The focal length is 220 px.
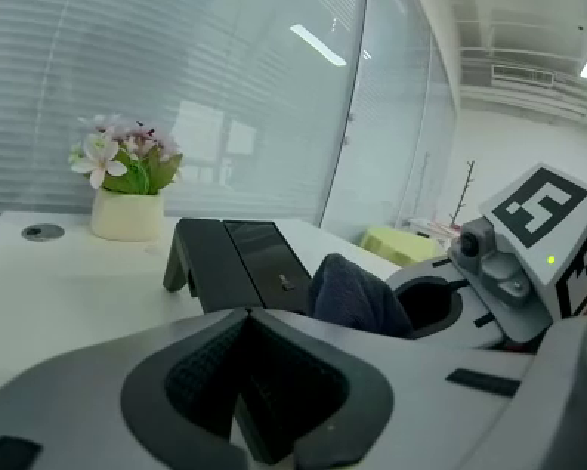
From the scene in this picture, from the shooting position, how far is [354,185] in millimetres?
1012

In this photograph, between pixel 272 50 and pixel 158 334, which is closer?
pixel 158 334

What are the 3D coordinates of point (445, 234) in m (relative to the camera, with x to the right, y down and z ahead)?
(1.370, 0.028, 1.910)

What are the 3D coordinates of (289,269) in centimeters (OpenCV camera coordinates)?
(-0.4, 3.4, 22.2)

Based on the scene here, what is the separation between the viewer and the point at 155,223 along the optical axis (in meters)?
0.329

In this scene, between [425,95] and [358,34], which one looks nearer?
[358,34]

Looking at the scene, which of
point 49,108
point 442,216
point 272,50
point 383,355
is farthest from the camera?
point 442,216

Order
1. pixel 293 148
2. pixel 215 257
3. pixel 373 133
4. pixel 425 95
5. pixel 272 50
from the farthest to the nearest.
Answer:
pixel 425 95, pixel 373 133, pixel 293 148, pixel 272 50, pixel 215 257

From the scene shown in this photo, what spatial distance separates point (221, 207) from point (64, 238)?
38.6cm

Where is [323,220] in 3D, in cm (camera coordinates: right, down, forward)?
(12.2, -5.6, 93.0)

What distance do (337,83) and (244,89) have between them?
0.406 metres

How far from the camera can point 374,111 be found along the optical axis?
0.934 meters

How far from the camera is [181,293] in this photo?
0.248m

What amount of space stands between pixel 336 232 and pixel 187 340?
1010mm

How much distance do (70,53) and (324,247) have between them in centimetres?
68.5

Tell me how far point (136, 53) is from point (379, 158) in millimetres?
1125

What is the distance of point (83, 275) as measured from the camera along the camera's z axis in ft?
0.638

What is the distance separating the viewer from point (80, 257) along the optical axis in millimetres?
216

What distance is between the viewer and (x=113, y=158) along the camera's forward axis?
218 mm

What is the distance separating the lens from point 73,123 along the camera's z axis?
0.251 metres

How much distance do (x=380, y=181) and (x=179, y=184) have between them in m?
1.082

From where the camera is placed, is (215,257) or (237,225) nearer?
(215,257)

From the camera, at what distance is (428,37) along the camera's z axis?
1.246 m
